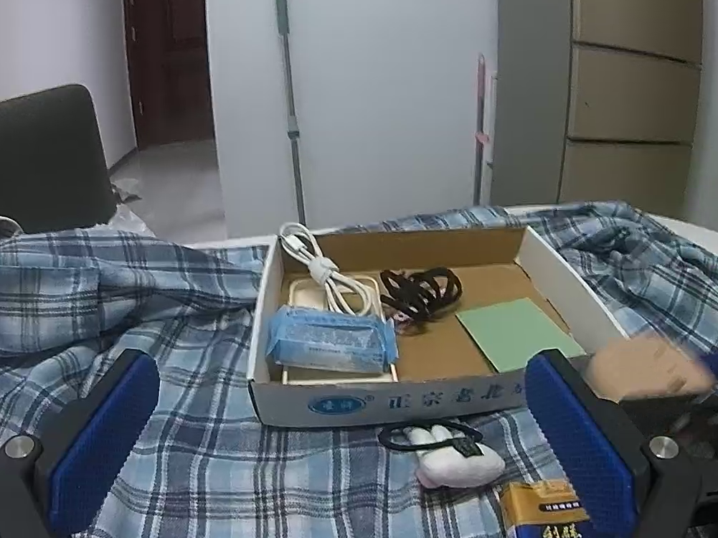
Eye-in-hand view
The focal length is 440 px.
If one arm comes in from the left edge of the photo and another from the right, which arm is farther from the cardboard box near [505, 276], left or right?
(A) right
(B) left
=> (B) left
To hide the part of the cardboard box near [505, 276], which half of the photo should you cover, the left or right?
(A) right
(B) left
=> (A) right
